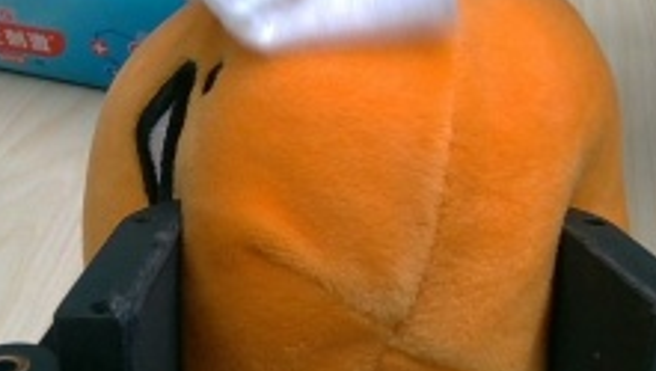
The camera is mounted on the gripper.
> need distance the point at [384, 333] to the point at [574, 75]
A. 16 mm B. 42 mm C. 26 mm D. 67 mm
B
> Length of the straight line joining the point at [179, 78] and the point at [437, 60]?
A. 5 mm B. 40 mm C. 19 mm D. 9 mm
B
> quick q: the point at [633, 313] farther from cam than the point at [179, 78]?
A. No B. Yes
A
